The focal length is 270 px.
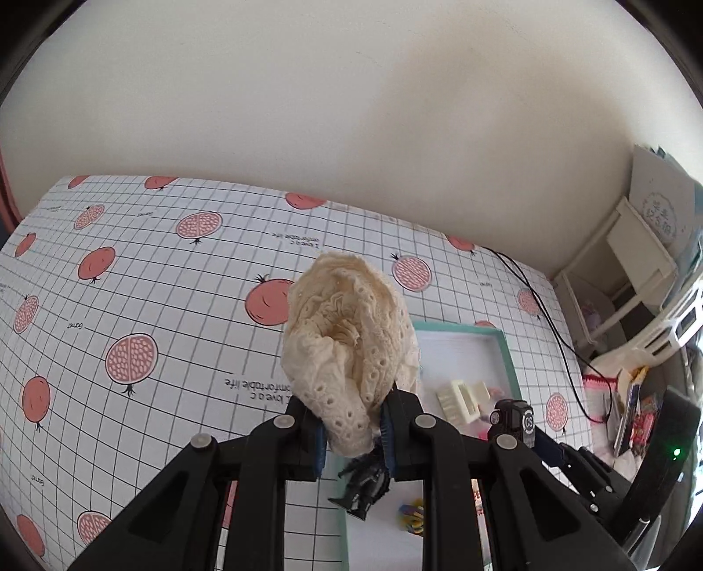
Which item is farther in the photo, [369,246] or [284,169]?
[284,169]

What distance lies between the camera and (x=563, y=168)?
15.55 inches

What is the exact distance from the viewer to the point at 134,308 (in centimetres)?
23.6

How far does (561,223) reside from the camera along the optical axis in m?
0.520

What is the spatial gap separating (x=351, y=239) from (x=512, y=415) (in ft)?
1.015

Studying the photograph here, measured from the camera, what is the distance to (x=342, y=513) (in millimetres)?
188

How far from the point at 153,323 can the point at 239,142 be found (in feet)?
1.096

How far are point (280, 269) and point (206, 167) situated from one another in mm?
290

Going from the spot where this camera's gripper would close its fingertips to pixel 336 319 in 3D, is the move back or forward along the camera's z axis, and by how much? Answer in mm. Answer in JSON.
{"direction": "back", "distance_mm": 24}

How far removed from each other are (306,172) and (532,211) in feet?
1.680

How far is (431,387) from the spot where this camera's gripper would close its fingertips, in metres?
0.186

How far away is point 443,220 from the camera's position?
541 millimetres

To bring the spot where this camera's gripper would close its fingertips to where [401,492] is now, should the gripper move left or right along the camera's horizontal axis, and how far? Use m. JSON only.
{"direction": "right", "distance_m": 0.049}

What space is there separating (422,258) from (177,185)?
43.3 cm

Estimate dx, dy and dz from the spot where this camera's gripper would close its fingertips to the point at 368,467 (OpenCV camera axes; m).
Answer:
(0.015, 0.100, 0.060)

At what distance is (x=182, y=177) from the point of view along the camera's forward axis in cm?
40.9

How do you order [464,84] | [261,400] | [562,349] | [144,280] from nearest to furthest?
[261,400] → [144,280] → [464,84] → [562,349]

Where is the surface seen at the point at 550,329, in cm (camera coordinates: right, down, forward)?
(38.5, 5.2, 41.2)

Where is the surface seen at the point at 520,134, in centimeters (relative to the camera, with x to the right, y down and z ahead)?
(32.0, -31.5, 35.9)

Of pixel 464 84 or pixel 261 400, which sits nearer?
pixel 261 400

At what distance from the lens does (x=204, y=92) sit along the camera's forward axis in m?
0.291

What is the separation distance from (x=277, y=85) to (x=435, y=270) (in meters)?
0.389

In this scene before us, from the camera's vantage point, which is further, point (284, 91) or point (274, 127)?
point (274, 127)

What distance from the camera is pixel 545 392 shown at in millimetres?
323

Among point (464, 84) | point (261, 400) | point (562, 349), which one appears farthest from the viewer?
point (562, 349)

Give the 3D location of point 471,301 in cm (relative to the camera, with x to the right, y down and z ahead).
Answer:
(18.6, -0.1, 38.5)

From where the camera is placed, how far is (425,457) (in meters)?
0.069
